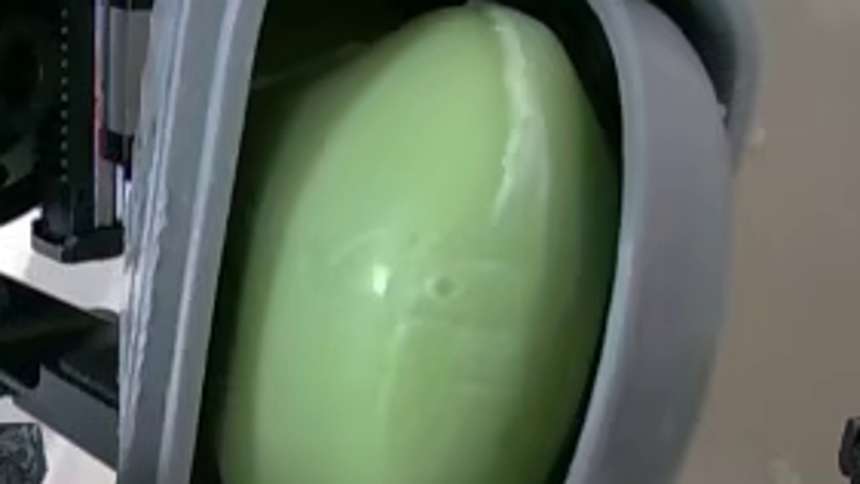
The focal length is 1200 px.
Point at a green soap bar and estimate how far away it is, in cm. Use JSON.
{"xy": [423, 234], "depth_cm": 7.5}
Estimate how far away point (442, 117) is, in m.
0.077
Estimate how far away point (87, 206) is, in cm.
18.4
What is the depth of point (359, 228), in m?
0.079
